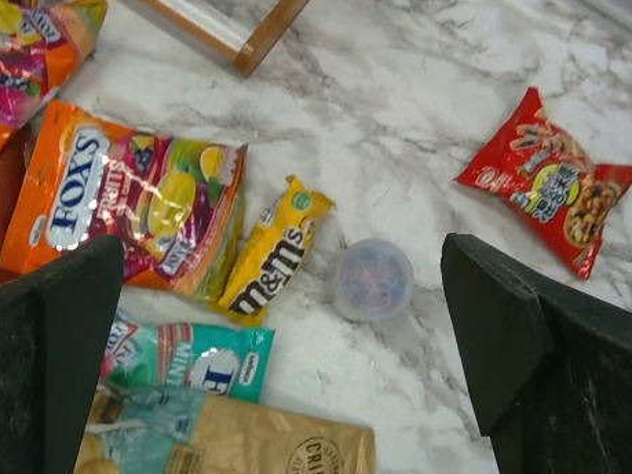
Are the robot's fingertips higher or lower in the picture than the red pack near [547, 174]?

lower

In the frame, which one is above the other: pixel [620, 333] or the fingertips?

the fingertips

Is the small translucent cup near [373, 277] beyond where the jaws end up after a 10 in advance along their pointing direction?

no

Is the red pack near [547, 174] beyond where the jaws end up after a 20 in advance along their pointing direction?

no

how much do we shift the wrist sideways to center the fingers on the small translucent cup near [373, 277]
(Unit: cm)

5.8 cm right

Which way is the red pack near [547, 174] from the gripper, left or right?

right

